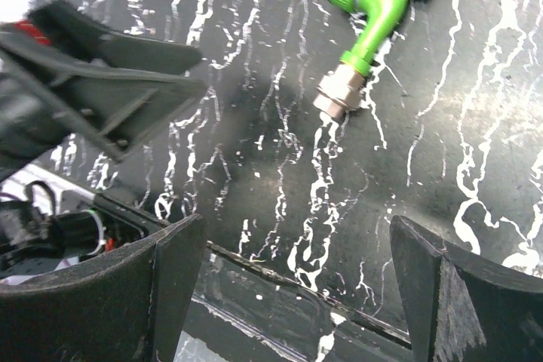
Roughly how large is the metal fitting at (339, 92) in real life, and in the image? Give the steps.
Actual size ≈ 4.3 cm
Edges: (327, 113), (354, 69)
Size in pixels = √((354 − 327)² + (113 − 69)²) = 52 px
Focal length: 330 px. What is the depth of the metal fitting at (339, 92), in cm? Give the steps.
Depth = focal length × actual size / size in pixels = 330 × 4.3 / 52 = 27.3 cm
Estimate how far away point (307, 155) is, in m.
0.33
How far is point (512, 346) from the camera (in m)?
0.06
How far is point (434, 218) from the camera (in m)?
0.28
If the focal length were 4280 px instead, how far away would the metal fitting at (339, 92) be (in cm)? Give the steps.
Depth = focal length × actual size / size in pixels = 4280 × 4.3 / 52 = 353.9 cm
